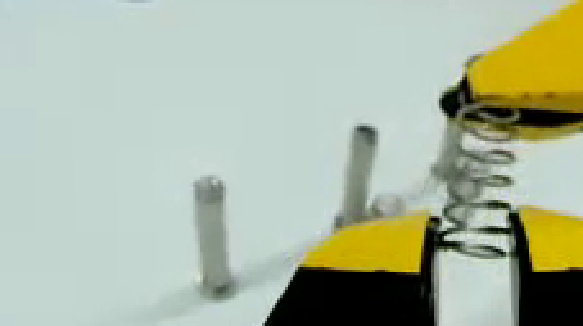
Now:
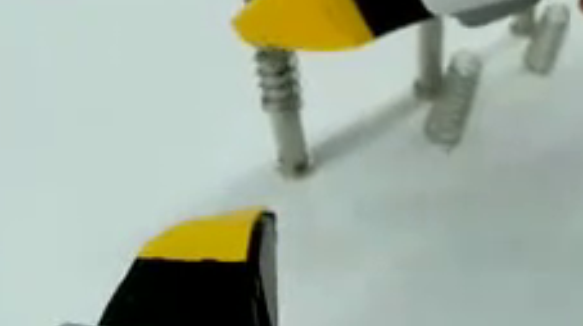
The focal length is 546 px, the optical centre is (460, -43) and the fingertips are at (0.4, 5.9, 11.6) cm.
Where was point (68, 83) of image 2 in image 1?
out of view
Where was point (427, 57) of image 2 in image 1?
[352, 193]
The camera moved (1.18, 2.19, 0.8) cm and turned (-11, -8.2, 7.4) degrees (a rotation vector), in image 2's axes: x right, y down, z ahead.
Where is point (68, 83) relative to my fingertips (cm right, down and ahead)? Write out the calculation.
Match in image 1: out of view, so can't triangulate
Estimated depth: about 22.9 cm
Right of the camera: about -20.8 cm
Down from the camera: about 6.7 cm
From the fingertips = (right, down, depth) - fingertips = (-20.8, 6.7, 22.9) - (0.4, 5.9, 11.6) = (-21.2, 0.8, 11.3) cm
Would closing now pinch that exact spot? no
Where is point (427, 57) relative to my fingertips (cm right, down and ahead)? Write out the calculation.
Match in image 1: (352, 193)
Lens distortion: too large to triangulate
Estimated depth: about 24.2 cm
Right of the camera = (x - centre x) * depth / focal length = (427 - 460) * 24.2 / 546 = -1.5 cm
Down from the camera = (y - centre y) * depth / focal length = (57 - (-43)) * 24.2 / 546 = 4.4 cm
From the fingertips = (right, down, depth) - fingertips = (-1.5, 4.4, 24.2) - (0.4, 5.9, 11.6) = (-1.9, -1.5, 12.6) cm
Would closing now pinch that exact spot? no
